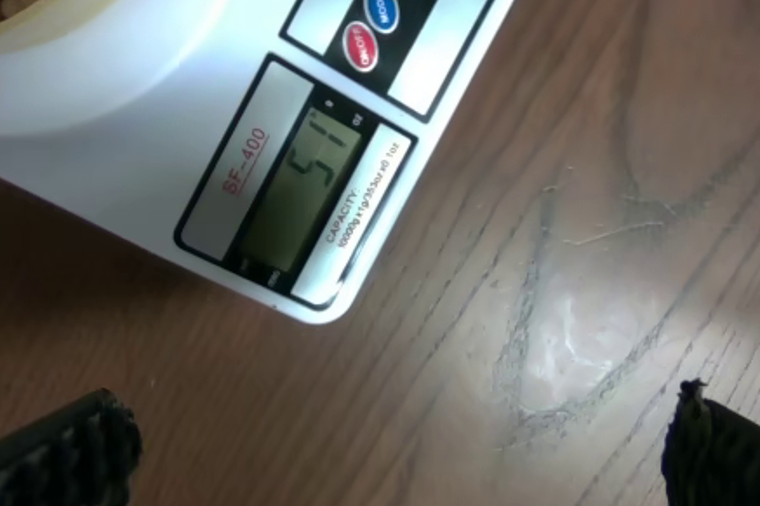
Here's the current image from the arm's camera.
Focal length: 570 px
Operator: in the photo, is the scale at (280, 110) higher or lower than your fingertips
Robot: Higher.
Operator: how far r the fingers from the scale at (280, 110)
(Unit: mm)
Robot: 119 millimetres.
